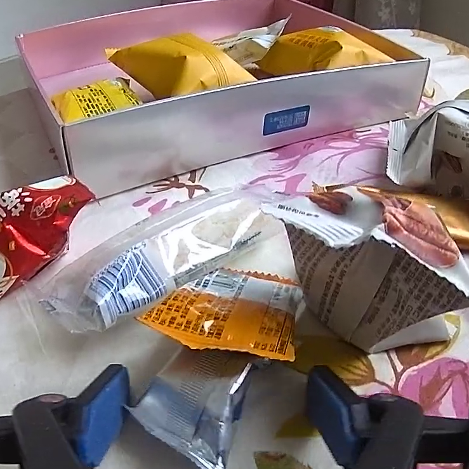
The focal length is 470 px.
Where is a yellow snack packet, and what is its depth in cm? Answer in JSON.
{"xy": [230, 308], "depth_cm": 15.7}
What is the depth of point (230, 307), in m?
0.158
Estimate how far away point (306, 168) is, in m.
0.261
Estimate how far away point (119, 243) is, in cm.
18.8
